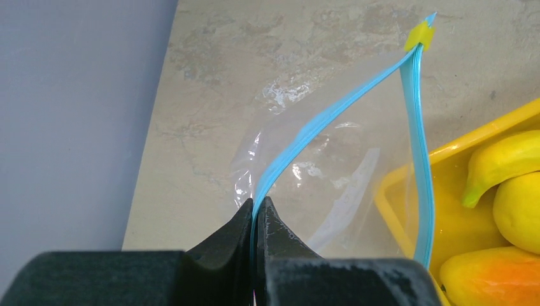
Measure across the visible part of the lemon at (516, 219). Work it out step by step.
True span ~ 5.9 cm
Opposite edges: (516, 177), (516, 245)
Span in the image = 245 - 177 = 68 px
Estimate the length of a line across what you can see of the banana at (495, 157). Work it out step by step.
True span ~ 3.3 cm
Opposite edges: (488, 144), (507, 178)
Span in the image = sqrt((507 - 488)**2 + (178 - 144)**2) = 39 px
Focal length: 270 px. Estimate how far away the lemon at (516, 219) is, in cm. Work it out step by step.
Distance = focal length * true span / span in the image = 270 * 5.9 / 68 = 23.4 cm
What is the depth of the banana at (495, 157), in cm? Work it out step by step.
Distance = focal length * true span / span in the image = 270 * 3.3 / 39 = 22.8 cm
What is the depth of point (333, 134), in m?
0.355
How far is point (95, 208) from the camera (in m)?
0.417
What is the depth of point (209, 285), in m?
0.043
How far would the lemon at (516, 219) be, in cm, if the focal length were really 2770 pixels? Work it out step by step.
Distance = focal length * true span / span in the image = 2770 * 5.9 / 68 = 240.3 cm
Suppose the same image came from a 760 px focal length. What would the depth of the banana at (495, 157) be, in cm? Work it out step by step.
Distance = focal length * true span / span in the image = 760 * 3.3 / 39 = 64.3 cm
